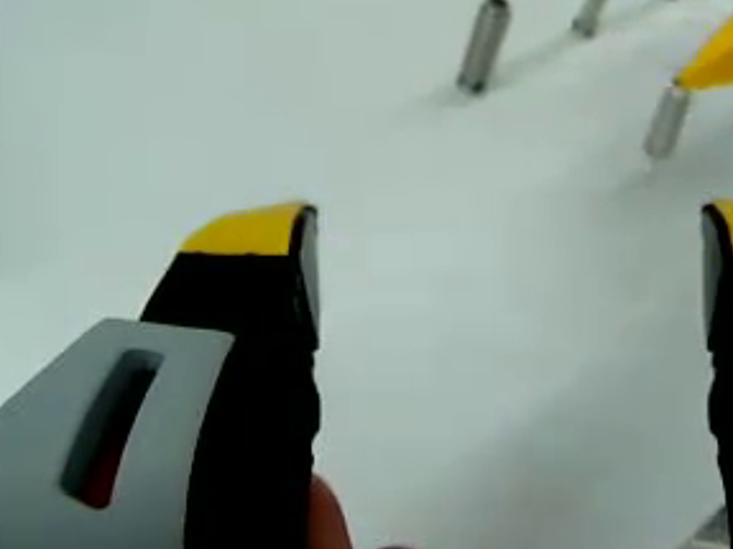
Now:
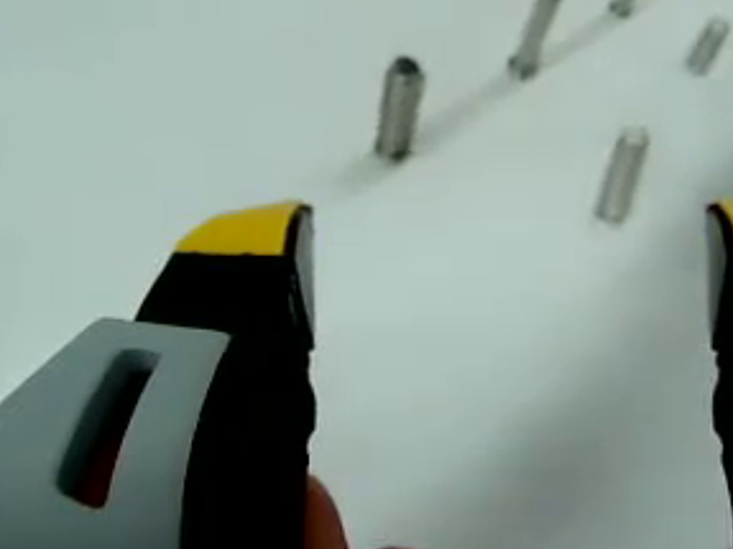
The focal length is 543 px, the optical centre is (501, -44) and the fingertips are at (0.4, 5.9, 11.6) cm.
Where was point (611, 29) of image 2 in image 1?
[659, 3]
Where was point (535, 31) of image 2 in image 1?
out of view
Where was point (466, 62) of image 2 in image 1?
[540, 14]
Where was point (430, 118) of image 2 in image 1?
[505, 60]
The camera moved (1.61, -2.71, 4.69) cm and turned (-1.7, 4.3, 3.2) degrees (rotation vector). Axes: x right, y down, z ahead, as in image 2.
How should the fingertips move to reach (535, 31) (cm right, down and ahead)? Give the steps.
In image 1: out of view, so can't triangulate
Estimated depth ≈ 27.0 cm
Right of the camera = (x − centre x) × depth / focal length = (535 − 501) × 27.0 / 543 = 1.7 cm
Down from the camera = (y − centre y) × depth / focal length = (31 − (-44)) × 27.0 / 543 = 3.7 cm
Offset = (right, down, depth) − fingertips = (1.7, 3.7, 27.0) − (0.4, 5.9, 11.6) = (1.3, -2.2, 15.4) cm
Would the fingertips close on that exact spot? no
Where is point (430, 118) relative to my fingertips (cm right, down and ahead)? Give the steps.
In image 1: (505, 60)
Lens distortion: small
Without the rotation = (505, 60) rotated by (1.7, -4.3, -3.2) degrees = (470, 44)
Parallax in y = 44 − 118 = -74 px
Pixels from centre = 44 − (-44) = 88 px
Depth = (focal length × move down − pixels from centre × move ahead) / parallax = (543 × (-2.71) − 88 × 4.69) / (-74) = (-1471.53 − 412.72) / (-74) = -1884.25 / (-74) = 25.5 cm
Right of the camera ≈ -3.5 cm
Down from the camera ≈ 7.9 cm
Offset = (right, down, depth) − fingertips = (-3.5, 7.9, 25.5) − (0.4, 5.9, 11.6) = (-3.9, 2.0, 13.9) cm
Would the fingertips close on that exact spot? no
